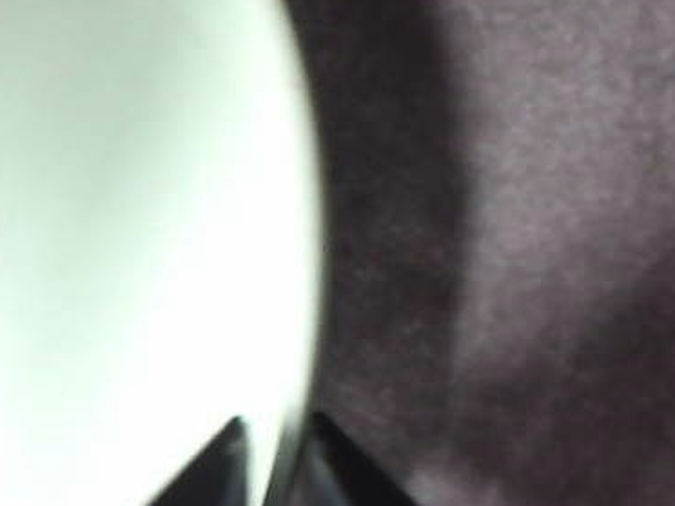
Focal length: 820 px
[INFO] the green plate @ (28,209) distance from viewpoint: 6.8 inches
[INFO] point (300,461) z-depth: 5.1 inches
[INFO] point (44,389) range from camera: 6.6 inches
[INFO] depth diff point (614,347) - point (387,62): -0.9 inches
